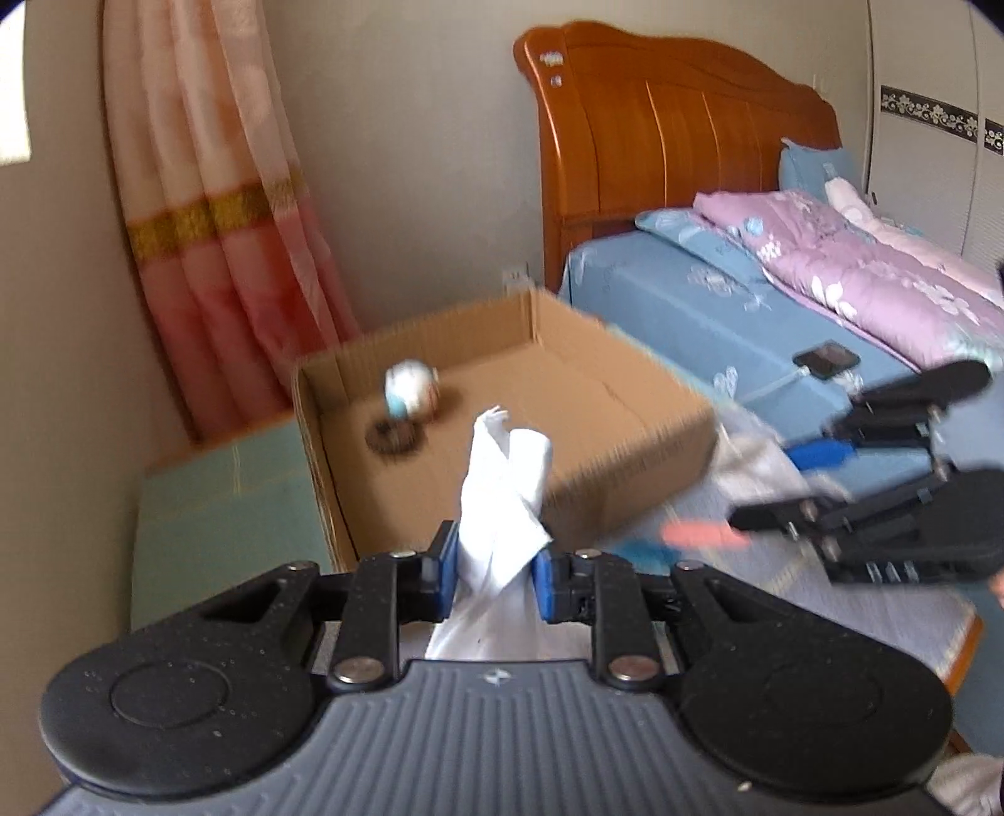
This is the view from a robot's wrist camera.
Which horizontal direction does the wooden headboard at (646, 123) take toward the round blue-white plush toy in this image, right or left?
Left
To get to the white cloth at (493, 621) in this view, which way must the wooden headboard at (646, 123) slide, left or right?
Left
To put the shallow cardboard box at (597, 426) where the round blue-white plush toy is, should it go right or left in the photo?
Left
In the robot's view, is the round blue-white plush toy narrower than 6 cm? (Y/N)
Y
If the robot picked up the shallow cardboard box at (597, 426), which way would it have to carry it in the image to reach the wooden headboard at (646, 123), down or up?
Up
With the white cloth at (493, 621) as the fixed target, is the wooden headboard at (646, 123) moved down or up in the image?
Down
